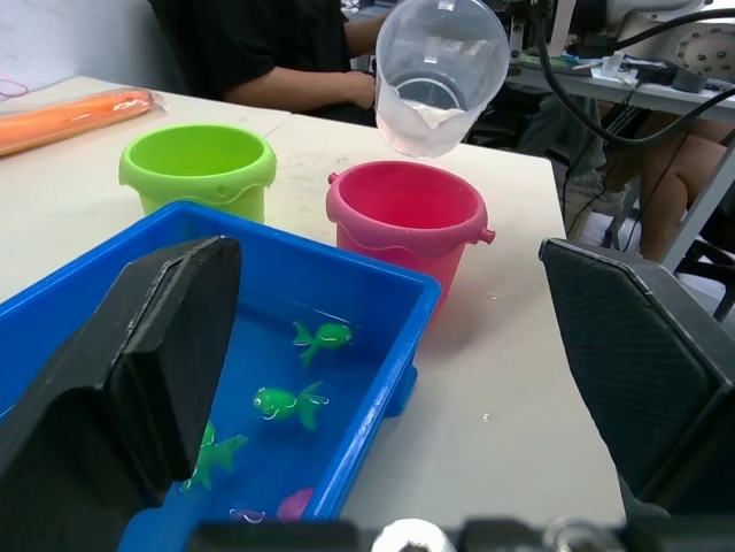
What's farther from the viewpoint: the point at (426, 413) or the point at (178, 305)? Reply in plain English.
Between the point at (426, 413) and the point at (178, 305), the more distant from the lens is the point at (426, 413).
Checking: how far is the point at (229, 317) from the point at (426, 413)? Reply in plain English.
The estimated distance from the point at (426, 413) to the point at (229, 317) is 8 inches.
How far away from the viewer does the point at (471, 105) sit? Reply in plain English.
The point at (471, 105) lies at roughly 14 inches from the camera.
